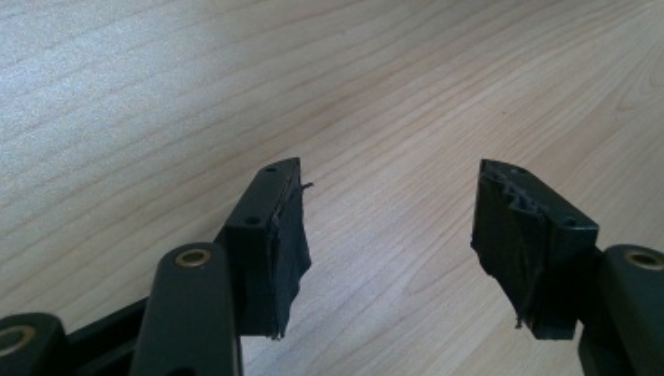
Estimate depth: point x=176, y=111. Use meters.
0.116
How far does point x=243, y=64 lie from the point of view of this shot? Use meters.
0.124
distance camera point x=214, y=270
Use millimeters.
69
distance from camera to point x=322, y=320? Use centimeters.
13.9
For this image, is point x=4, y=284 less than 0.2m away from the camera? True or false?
true
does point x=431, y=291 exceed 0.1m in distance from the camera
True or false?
true
